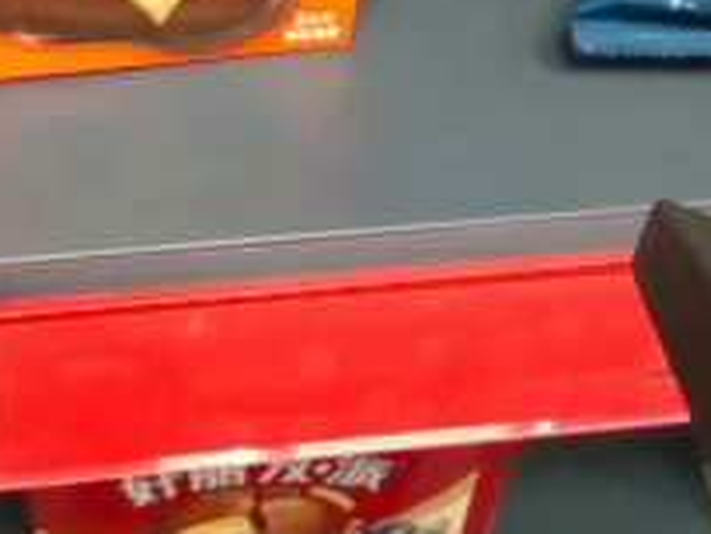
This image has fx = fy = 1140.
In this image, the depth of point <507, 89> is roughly 33 cm.
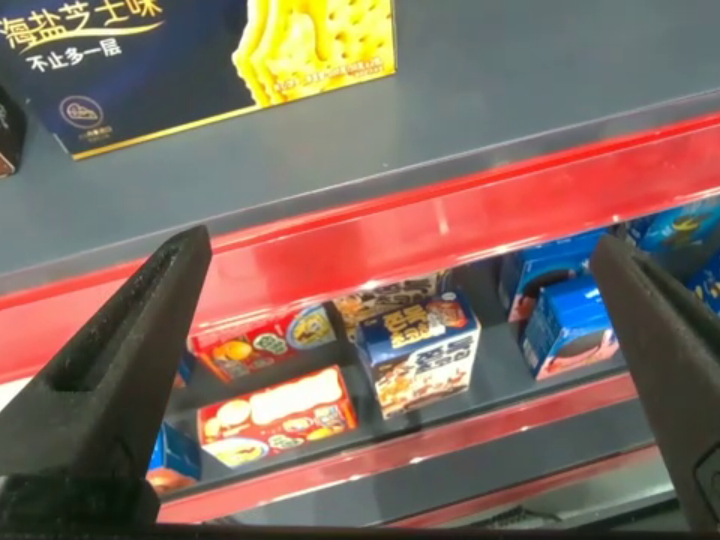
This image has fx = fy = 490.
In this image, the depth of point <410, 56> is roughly 24 cm.
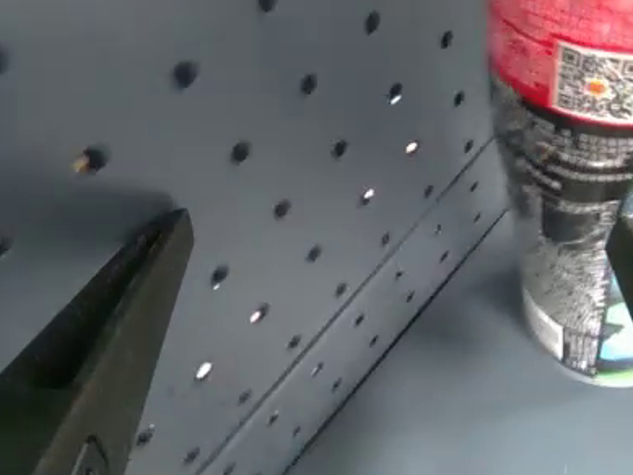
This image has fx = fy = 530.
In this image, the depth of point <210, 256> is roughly 14 cm.
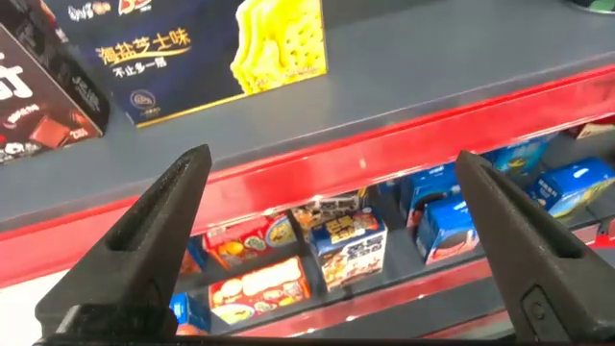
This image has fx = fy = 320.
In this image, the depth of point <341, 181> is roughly 23 cm.
